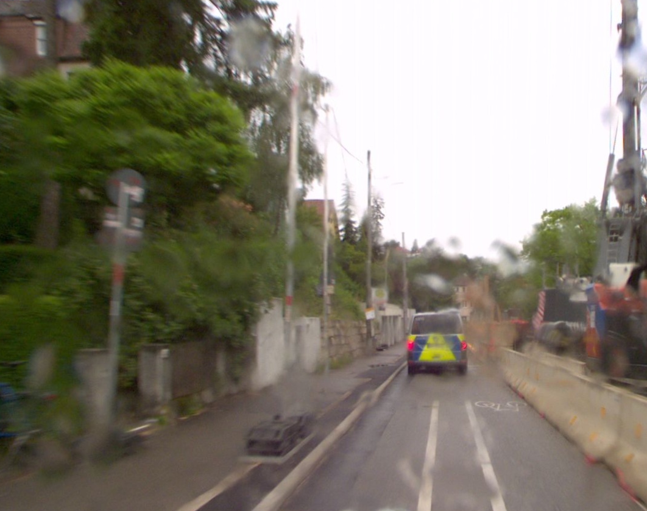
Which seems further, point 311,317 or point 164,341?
point 311,317

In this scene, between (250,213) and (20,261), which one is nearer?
(20,261)

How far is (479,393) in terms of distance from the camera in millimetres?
12172

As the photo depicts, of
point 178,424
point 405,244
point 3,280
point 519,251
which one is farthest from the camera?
point 405,244

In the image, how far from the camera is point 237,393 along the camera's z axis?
11293mm

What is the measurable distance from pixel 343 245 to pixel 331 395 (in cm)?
6431

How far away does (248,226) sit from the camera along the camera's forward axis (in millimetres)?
26037

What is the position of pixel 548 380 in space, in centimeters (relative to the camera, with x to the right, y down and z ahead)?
(393, 215, 968)

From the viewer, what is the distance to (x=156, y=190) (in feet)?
35.5

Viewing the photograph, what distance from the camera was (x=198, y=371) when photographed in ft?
31.7

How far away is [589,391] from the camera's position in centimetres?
709

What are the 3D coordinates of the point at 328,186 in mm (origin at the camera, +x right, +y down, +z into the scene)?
(171, -1402, 12934)

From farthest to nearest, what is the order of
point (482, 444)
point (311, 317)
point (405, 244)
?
point (405, 244) > point (311, 317) > point (482, 444)

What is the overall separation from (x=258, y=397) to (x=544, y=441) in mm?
5587

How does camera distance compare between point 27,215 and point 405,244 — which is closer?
point 27,215

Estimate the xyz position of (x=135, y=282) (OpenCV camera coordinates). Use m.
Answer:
(-2.56, 0.42, 8.69)

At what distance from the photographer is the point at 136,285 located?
892 centimetres

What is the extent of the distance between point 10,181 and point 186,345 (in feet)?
20.9

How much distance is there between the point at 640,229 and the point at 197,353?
1819 cm

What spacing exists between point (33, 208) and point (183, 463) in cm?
873

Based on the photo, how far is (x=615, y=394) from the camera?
19.6 feet

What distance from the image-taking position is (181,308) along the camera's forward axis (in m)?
8.99

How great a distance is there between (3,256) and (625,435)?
10784mm
